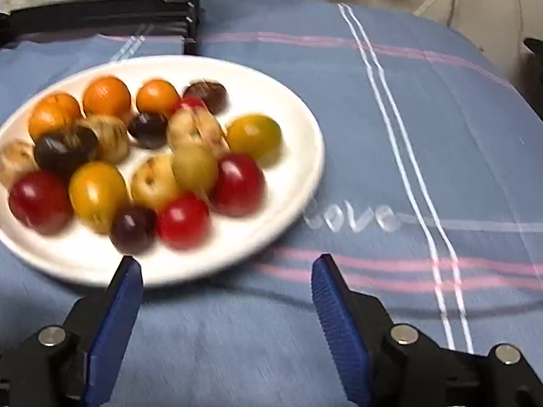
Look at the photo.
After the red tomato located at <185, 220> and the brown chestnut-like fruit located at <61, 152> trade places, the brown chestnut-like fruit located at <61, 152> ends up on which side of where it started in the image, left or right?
Right
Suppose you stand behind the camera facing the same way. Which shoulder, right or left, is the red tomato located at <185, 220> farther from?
Right
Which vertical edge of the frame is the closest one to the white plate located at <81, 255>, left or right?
Left
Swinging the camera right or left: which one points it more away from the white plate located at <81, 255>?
Right
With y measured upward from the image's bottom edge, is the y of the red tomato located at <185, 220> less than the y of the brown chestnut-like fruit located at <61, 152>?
Yes
